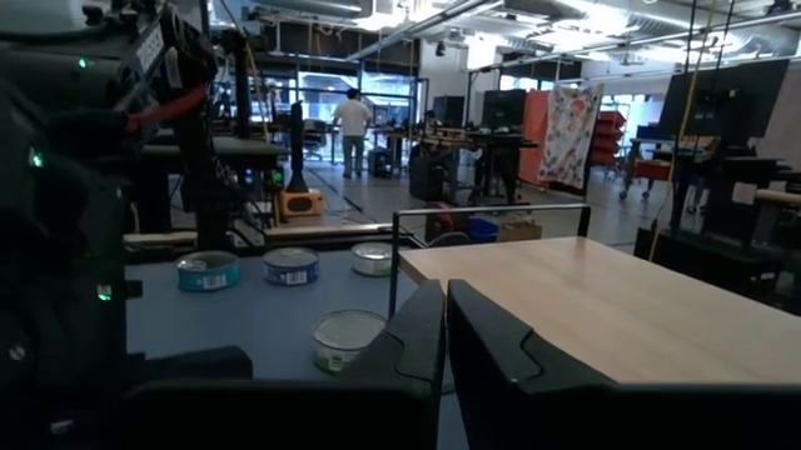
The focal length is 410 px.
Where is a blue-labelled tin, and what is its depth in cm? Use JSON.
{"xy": [290, 263], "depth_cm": 61.2}
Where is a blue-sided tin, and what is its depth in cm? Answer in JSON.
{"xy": [209, 273], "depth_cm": 56.9}
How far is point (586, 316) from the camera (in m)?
0.233
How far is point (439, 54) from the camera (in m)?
4.877
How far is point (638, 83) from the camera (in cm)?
455.0
